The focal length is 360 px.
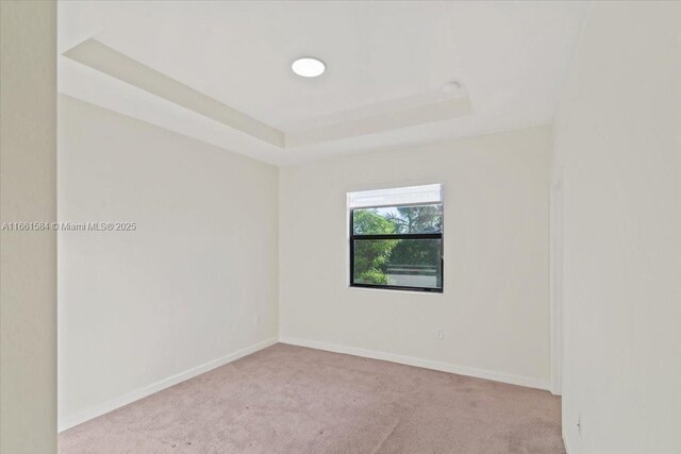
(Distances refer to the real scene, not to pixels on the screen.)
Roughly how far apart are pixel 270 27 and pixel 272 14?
0.12 metres

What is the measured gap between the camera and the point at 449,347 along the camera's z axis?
372 cm

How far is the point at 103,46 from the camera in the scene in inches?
89.5

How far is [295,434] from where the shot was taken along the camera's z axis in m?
2.52

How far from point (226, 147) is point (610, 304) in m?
3.69

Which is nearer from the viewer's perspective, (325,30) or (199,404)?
(325,30)

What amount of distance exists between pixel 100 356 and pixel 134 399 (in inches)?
19.8

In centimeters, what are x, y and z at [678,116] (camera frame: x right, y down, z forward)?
(69, -23, 73)

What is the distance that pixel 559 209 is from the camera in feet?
9.50

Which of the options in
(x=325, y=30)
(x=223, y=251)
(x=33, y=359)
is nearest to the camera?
(x=33, y=359)

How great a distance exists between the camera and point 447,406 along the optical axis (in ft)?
9.56

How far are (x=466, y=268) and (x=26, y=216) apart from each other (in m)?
3.58

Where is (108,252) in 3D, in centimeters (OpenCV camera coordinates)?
(-189, 21, 290)

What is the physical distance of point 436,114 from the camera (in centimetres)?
321

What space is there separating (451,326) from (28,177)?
146 inches

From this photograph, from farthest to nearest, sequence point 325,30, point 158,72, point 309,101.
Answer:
point 309,101
point 158,72
point 325,30

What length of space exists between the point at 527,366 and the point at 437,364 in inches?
33.4

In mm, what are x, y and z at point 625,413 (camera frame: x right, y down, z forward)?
(866, 567, 1084)

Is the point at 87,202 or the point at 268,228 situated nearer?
the point at 87,202

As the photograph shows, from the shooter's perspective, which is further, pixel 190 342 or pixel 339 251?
pixel 339 251

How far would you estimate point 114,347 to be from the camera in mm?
2930

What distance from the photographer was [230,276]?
4.08m

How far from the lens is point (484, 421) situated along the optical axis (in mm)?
2678
